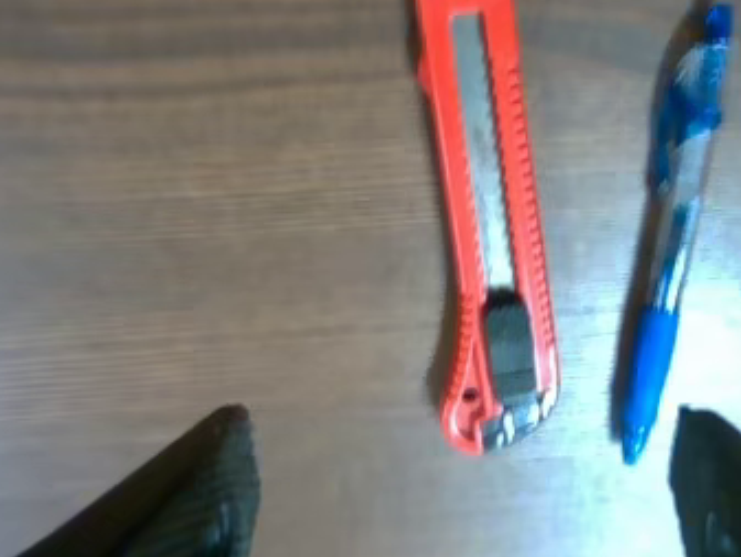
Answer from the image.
(1) Which vertical line of a 3x3 composition grid lies closer to the red box cutter: right or left?
Solution: right
(2) Is the red box cutter's pixel x-coordinate less than half the image width?
Solution: no
